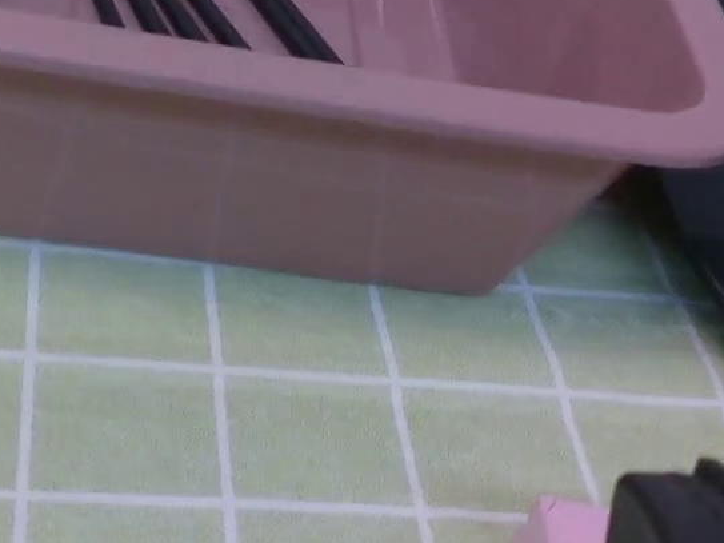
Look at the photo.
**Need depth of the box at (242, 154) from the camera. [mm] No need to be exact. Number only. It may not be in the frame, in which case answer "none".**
280

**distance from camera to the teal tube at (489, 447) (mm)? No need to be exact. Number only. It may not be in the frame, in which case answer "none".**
none

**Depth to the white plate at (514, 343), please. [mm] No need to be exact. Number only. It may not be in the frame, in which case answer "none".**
none

